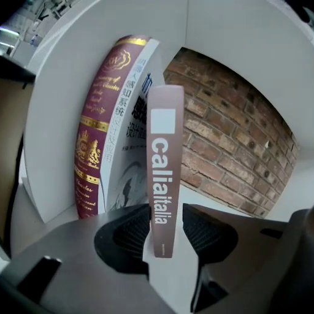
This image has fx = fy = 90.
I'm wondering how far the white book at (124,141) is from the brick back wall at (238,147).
~0.389 m

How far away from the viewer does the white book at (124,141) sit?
~0.085 m

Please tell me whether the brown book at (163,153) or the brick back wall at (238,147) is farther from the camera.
The brick back wall

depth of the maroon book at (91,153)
~0.088 m

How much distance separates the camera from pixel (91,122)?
~0.080 m

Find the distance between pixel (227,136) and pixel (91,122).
~0.380 m

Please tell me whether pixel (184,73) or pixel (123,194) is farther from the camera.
Pixel (184,73)

